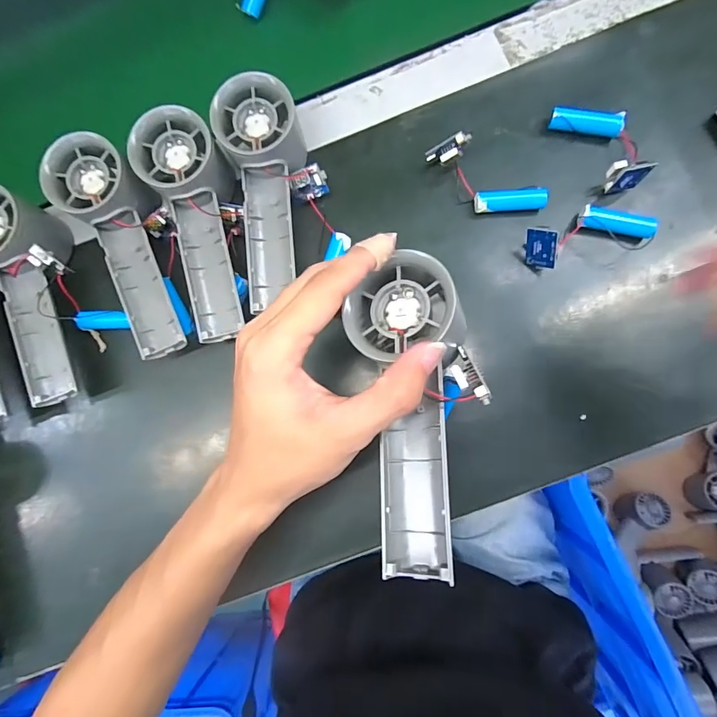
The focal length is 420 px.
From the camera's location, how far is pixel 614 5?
1.058 ft

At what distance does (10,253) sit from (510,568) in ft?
1.638

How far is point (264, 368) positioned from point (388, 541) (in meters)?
0.107

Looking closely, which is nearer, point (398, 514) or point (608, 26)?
point (398, 514)

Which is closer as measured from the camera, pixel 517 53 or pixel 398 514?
pixel 398 514

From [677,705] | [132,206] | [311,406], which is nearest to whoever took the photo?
[311,406]

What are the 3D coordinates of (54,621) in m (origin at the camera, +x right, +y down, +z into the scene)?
(-0.237, 0.205, 0.325)

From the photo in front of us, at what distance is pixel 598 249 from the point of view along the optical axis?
30.7 cm

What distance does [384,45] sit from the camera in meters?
0.463

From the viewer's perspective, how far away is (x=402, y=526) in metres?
0.211

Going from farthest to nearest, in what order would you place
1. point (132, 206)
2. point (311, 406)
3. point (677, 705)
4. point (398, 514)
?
1. point (677, 705)
2. point (132, 206)
3. point (398, 514)
4. point (311, 406)

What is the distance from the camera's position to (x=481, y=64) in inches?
12.77

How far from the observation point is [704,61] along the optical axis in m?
0.317

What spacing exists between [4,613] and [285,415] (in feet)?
1.048

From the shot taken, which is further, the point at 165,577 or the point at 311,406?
the point at 165,577

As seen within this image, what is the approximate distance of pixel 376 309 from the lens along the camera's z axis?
8.67 inches

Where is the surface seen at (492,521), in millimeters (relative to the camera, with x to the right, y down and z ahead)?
(136, 166, 425)

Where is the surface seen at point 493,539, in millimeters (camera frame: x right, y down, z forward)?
(137, 183, 421)

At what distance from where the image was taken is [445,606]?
366mm

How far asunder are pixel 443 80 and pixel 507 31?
0.066 m

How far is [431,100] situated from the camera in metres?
0.328

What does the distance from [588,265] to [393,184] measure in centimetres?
16.0

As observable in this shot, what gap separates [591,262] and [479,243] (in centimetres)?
8.2
